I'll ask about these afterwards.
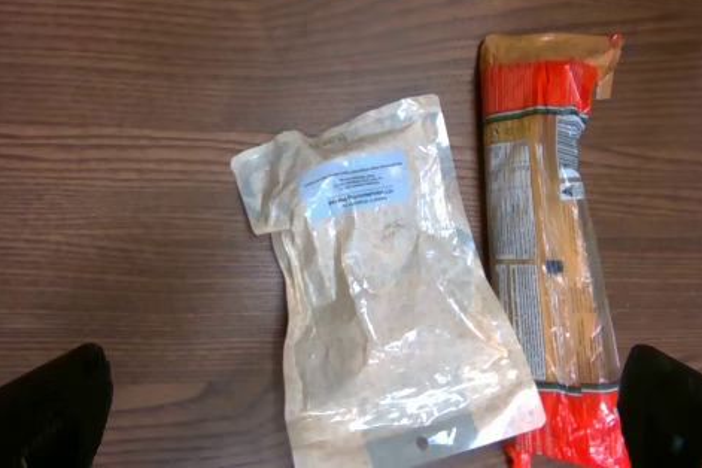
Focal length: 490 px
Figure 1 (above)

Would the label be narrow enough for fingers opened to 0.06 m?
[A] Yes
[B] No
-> [A] Yes
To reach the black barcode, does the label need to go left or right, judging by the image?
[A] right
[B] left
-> [A] right
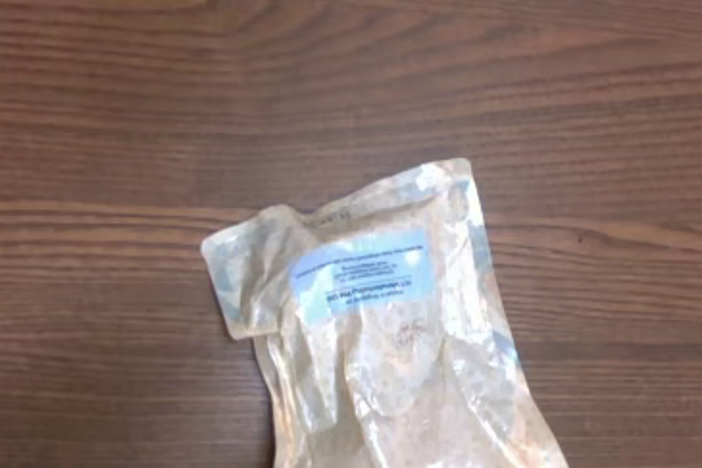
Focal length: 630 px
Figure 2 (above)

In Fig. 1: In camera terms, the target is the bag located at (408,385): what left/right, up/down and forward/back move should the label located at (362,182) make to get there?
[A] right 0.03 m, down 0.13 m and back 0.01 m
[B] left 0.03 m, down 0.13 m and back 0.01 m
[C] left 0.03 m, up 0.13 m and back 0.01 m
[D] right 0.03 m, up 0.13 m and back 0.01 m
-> [A] right 0.03 m, down 0.13 m and back 0.01 m
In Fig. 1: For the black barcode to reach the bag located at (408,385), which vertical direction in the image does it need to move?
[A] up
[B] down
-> [B] down
